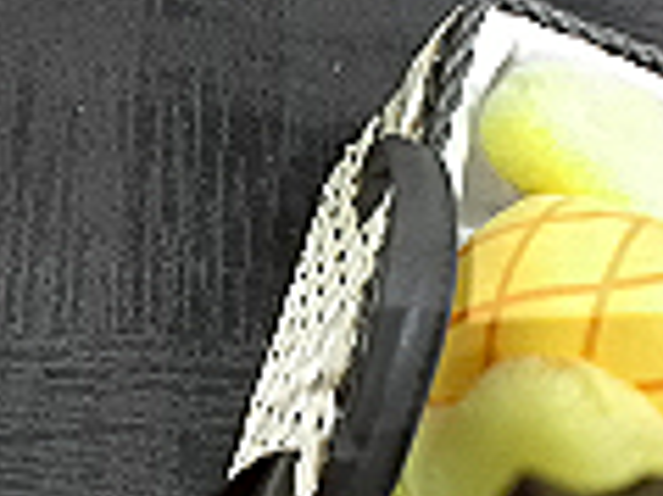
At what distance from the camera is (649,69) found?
0.200 metres

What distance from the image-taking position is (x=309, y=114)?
13.67 inches

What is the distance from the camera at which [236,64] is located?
340 millimetres

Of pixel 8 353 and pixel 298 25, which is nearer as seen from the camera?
pixel 8 353

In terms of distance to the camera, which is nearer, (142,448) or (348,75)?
(142,448)

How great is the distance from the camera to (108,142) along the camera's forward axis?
30.2 centimetres

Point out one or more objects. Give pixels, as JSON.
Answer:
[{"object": "basket", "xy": [325, 326]}, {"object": "yellow plush", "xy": [626, 326]}]

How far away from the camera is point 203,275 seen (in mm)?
299

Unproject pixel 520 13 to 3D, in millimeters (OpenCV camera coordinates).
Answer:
(71, -88, 186)

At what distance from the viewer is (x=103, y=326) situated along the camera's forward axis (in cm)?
27.5

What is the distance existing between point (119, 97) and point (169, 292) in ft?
0.404

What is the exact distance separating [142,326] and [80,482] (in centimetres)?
8.3

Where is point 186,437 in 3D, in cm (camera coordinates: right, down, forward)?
(-7.9, 10.4, 27.4)

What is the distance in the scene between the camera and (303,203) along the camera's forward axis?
32.9 cm

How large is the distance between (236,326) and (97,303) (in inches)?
2.99

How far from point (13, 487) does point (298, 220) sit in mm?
206

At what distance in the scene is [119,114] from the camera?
0.308m
